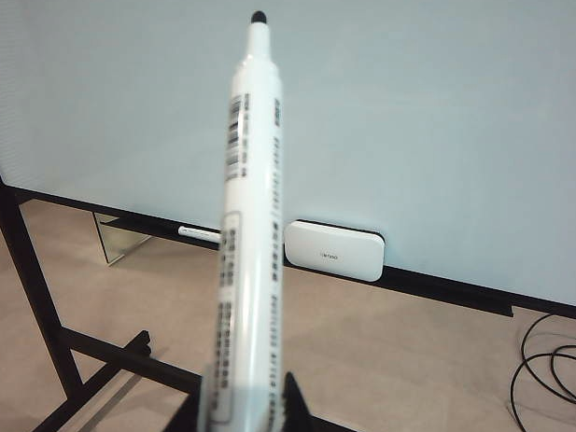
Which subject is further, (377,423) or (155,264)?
(155,264)

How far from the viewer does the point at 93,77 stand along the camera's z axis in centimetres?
61.2

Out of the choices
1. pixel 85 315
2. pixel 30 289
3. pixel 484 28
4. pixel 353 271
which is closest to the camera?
pixel 484 28

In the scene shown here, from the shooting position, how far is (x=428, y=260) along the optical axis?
50.1 centimetres

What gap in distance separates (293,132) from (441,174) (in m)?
0.175

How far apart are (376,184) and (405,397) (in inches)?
34.53

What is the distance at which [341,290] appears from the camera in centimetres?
158.0

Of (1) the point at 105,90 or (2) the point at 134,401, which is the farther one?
(2) the point at 134,401

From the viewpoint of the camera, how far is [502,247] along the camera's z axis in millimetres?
455

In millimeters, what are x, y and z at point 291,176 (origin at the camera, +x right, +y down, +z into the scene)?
(5, -49, 534)

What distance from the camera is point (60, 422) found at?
106.5cm

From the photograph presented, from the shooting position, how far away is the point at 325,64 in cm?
45.5

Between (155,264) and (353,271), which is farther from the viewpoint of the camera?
(155,264)

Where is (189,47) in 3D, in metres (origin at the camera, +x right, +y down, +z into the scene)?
(-0.121, -0.206, 0.521)

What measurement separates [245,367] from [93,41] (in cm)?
61.6

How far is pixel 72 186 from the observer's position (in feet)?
2.434

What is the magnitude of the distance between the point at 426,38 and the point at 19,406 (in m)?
1.399

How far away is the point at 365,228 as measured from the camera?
0.519 metres

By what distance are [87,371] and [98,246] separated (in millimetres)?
806

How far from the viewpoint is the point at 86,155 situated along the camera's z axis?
0.692m

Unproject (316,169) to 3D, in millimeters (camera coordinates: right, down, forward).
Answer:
(34, -57, 514)

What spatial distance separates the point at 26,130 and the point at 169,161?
30.7 centimetres

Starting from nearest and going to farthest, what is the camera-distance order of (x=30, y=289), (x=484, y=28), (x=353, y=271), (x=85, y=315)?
(x=484, y=28)
(x=353, y=271)
(x=30, y=289)
(x=85, y=315)
